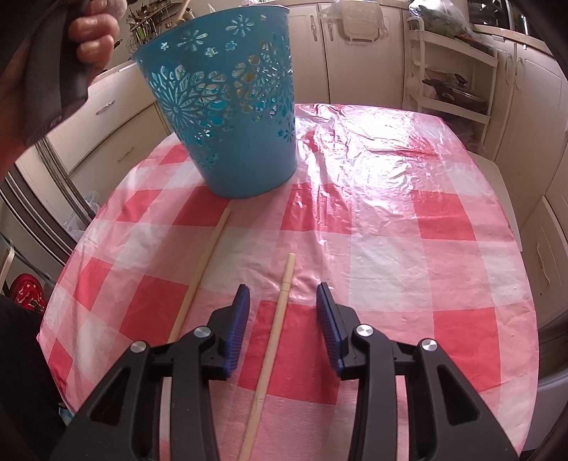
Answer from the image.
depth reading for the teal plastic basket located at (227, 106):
0.126m.
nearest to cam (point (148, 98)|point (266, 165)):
Point (266, 165).
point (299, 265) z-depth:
0.146m.
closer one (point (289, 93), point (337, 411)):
Point (337, 411).
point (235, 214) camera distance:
0.188m.
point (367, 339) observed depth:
0.072m.
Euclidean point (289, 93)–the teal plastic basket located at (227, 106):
0.059m.
